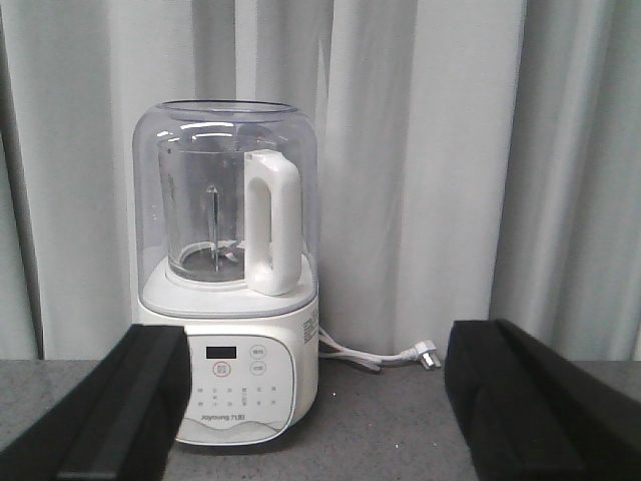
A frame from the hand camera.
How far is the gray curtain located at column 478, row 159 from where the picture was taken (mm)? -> 654 mm from the camera.
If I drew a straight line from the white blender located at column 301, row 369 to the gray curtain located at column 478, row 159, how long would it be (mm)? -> Around 351 mm.
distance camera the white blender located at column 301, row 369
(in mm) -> 531 mm.
